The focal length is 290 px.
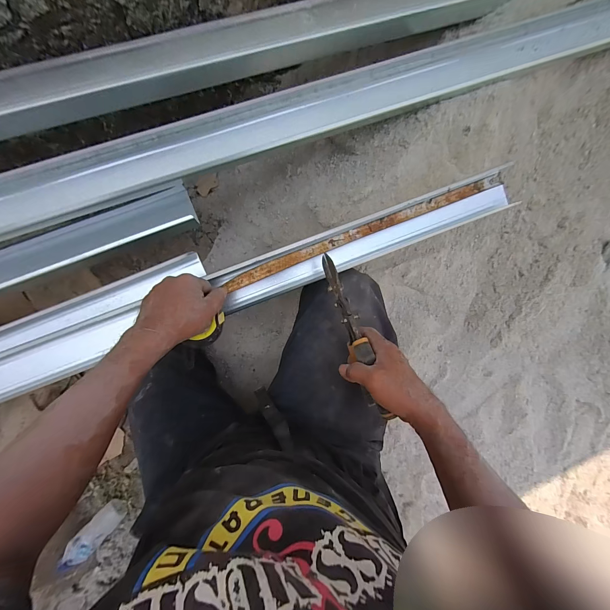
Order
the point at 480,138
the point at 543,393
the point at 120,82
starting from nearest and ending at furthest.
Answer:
1. the point at 120,82
2. the point at 480,138
3. the point at 543,393

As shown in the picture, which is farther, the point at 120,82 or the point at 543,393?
the point at 543,393

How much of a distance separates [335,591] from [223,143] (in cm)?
56.5

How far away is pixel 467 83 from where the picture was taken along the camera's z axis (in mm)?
500

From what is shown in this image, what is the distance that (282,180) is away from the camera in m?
0.636

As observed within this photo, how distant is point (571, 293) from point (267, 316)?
2.654 feet

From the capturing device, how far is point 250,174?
67.7 cm

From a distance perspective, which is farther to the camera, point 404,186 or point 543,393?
point 543,393

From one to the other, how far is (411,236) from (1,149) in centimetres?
78.1

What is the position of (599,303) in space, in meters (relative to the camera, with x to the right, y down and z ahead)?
(0.804, -0.005, 0.784)

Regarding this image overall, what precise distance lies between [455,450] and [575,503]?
886mm

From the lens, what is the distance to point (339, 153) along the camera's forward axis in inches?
23.35

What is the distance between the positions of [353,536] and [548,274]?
83.6 cm

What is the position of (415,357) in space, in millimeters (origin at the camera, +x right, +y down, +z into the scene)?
(300, 144, 782)

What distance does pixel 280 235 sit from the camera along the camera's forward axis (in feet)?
2.145

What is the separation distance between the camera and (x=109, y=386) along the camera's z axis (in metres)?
0.304

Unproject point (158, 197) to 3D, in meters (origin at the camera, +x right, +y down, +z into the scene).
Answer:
(-0.276, -0.203, 0.543)

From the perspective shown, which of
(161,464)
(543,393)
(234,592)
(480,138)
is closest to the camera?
(234,592)

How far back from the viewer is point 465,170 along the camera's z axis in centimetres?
61.4

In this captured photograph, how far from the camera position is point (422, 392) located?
34.7 centimetres

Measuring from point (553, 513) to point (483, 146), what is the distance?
3.331 feet

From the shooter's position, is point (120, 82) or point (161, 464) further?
point (161, 464)

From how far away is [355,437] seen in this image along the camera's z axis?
46.8 cm
